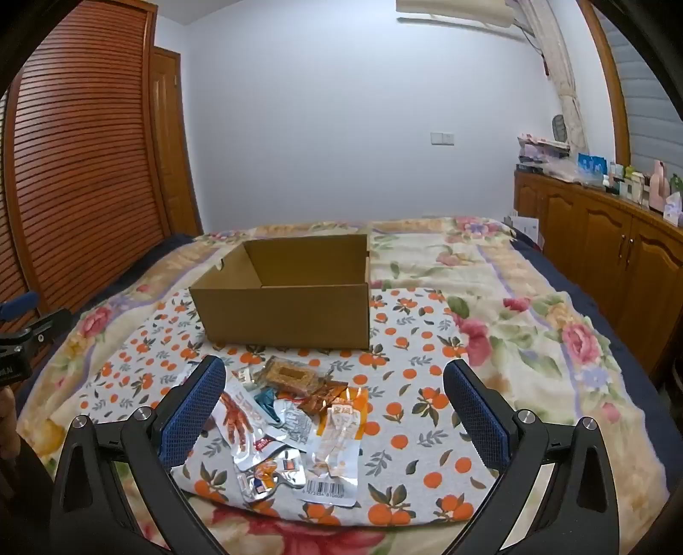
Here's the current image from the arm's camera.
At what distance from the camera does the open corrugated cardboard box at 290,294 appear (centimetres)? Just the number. 38.5
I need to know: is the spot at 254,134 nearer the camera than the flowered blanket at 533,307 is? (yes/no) no
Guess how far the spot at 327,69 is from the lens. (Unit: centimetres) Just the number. 140.7
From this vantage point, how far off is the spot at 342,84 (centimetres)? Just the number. 145.7
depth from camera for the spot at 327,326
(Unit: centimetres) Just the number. 40.9
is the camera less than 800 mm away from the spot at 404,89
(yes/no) no
